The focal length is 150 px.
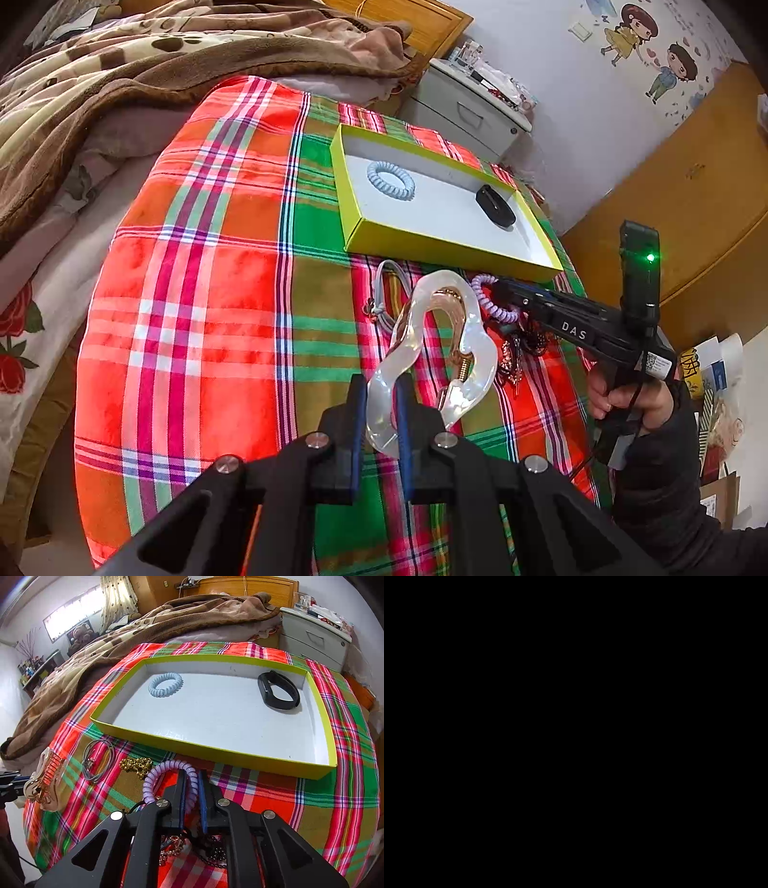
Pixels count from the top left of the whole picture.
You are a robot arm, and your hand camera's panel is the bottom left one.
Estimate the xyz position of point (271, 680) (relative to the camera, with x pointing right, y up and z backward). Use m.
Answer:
(0.117, 0.081, -0.180)

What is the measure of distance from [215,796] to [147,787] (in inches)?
2.65

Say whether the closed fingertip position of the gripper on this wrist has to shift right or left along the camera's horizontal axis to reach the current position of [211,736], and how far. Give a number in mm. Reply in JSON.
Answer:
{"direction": "right", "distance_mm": 20}

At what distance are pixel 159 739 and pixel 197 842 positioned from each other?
94mm

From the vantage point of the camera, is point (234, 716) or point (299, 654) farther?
point (299, 654)

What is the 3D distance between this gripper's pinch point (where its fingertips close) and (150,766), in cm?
4.6

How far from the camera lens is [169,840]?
0.10 m

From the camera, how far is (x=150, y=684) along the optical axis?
223 mm

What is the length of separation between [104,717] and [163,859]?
189 millimetres

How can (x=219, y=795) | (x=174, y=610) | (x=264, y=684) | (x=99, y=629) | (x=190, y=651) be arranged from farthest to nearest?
(x=99, y=629) → (x=174, y=610) → (x=190, y=651) → (x=264, y=684) → (x=219, y=795)

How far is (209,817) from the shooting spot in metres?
0.07

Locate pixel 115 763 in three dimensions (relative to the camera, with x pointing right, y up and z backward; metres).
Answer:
(-0.089, -0.031, -0.155)

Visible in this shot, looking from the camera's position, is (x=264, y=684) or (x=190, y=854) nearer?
(x=190, y=854)

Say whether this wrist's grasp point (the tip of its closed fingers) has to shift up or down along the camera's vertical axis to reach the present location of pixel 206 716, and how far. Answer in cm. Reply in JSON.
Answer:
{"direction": "up", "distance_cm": 5.9}

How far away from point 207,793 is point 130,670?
0.23 meters

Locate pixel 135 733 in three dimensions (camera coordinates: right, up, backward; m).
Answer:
(-0.054, 0.004, -0.136)

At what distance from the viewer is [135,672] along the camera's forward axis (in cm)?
22.7

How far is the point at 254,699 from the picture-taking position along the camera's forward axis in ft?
0.56

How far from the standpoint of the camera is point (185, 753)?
0.14 meters

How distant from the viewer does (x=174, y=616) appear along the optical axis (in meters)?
0.73

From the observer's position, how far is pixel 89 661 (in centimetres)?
56.3

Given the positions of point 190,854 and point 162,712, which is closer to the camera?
point 190,854

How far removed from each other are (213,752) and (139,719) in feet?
0.38

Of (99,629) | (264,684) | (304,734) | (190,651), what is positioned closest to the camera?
(304,734)

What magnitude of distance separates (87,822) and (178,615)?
1085 millimetres

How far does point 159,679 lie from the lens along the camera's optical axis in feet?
0.75

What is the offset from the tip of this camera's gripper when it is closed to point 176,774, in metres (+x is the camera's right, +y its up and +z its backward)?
(-0.015, 0.002, -0.007)
